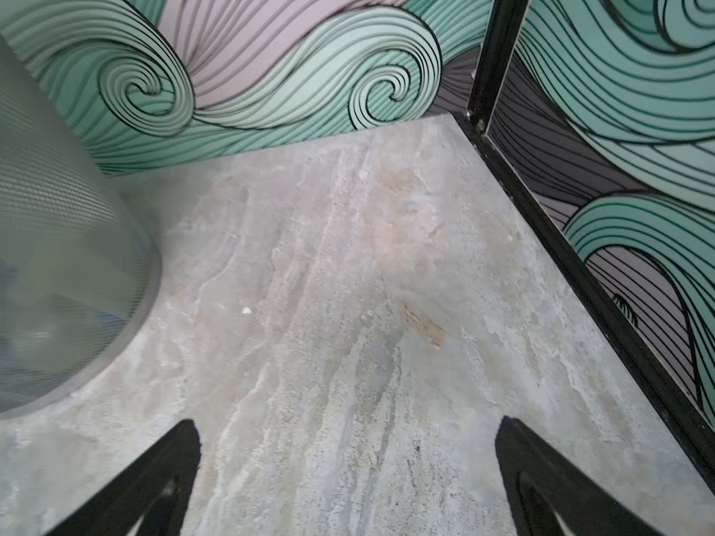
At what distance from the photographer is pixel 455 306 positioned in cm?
29.2

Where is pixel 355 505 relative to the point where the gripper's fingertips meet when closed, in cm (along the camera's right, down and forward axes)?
(0.3, 10.6, 11.8)

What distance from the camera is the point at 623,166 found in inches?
12.03

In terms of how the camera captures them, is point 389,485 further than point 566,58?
No

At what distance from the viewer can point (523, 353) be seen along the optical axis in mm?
267

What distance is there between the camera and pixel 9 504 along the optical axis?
21.6 centimetres

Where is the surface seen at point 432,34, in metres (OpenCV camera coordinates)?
(0.102, -0.299, 0.413)

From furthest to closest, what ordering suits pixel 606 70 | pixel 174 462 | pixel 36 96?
1. pixel 606 70
2. pixel 36 96
3. pixel 174 462

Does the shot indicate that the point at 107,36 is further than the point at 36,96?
Yes

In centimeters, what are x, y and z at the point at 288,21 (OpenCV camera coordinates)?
(-8.7, -28.6, 36.5)

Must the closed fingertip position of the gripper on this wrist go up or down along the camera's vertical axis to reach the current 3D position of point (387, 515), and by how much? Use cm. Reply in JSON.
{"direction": "down", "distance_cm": 10.9}

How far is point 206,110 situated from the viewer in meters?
0.42

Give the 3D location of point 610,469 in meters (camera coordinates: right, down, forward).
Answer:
(0.177, 0.132, 0.221)

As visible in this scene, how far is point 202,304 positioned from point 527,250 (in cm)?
34.0

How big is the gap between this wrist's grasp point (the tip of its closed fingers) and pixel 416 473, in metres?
0.16

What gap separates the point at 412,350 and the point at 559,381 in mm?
118

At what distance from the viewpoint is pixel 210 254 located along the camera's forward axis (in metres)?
0.34

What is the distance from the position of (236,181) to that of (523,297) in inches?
14.43

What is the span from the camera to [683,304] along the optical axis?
0.916 ft

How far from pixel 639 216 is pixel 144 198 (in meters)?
0.56

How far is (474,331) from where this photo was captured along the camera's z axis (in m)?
0.28

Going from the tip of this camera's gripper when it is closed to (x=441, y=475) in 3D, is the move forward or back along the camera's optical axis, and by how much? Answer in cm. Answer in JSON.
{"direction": "forward", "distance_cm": 12.5}

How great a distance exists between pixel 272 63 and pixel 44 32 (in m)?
0.25

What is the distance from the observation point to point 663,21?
0.25 metres

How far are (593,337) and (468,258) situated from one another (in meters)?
0.12

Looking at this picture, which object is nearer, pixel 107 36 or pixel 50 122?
pixel 50 122

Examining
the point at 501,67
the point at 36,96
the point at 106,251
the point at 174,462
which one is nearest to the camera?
the point at 174,462
